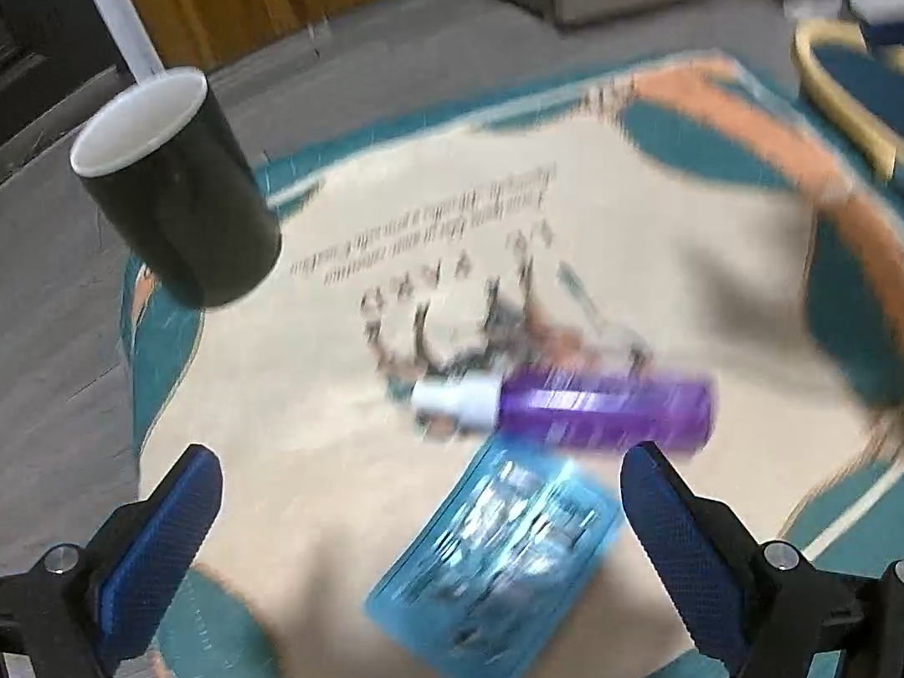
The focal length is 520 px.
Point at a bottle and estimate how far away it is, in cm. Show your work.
Pixel: (560, 408)
Opposite edges: (560, 447), (564, 370)
Apparent size = sqrt((564 - 560)**2 + (447 - 370)**2) = 77 px
Real size ~ 3.2 cm
Distance from the camera = focal length * real size / apparent size = 520 * 3.2 / 77 = 21.6 cm
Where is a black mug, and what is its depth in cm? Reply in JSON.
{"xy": [160, 159], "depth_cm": 20.0}
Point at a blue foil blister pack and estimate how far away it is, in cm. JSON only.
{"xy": [480, 590], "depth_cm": 17.7}
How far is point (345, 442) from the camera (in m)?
0.23
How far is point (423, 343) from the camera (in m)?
0.25
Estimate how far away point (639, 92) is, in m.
0.33
